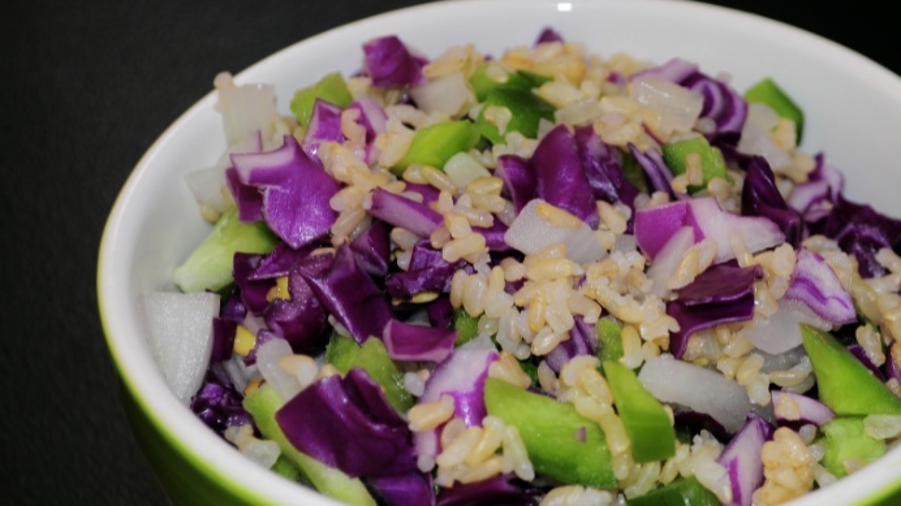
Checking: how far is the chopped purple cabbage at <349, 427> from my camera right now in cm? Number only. 27.5
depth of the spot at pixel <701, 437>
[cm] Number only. 29.4
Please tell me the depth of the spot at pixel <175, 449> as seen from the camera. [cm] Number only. 26.7
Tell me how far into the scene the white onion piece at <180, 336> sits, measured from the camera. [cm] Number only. 30.4
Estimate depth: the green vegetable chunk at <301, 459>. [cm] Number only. 28.2
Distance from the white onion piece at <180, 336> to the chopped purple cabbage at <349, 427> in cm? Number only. 4.4
